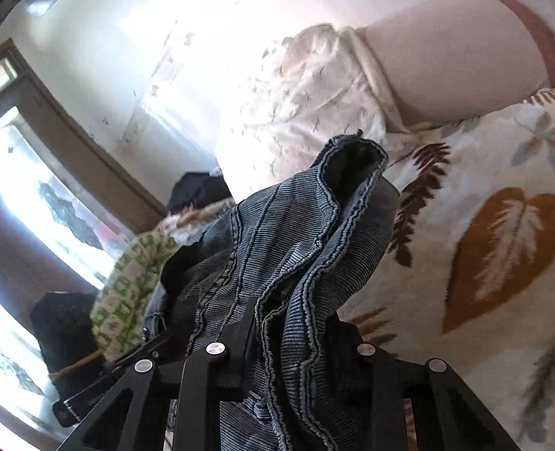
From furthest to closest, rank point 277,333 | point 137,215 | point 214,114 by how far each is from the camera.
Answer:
point 137,215, point 214,114, point 277,333

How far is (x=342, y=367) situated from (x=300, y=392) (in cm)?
1.8

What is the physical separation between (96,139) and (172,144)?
1.743ft

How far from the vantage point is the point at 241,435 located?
0.07m

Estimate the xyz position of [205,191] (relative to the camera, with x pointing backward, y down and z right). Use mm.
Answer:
(-634, -95, -197)

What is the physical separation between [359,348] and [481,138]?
13.41 inches

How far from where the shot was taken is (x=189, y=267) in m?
0.19

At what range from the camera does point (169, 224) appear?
741 mm

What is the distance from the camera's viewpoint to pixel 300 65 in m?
0.38

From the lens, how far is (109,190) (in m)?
1.03

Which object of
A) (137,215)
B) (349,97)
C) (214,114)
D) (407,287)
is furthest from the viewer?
(137,215)

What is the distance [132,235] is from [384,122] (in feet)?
4.00

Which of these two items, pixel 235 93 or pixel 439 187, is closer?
pixel 439 187

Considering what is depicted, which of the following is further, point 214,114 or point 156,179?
point 156,179

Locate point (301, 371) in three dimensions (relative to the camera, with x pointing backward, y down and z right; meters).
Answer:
(-0.077, 0.054, 0.009)

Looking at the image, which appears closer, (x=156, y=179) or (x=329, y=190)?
(x=329, y=190)

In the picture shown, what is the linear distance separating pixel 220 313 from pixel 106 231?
1183mm

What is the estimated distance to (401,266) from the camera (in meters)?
0.21

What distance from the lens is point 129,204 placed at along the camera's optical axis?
1103 millimetres

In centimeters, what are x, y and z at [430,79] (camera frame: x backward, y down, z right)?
(-28.0, -24.7, 24.6)

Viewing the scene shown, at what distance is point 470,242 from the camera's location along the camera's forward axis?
17.0 centimetres

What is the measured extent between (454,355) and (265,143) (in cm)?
39.7

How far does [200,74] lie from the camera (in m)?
0.70
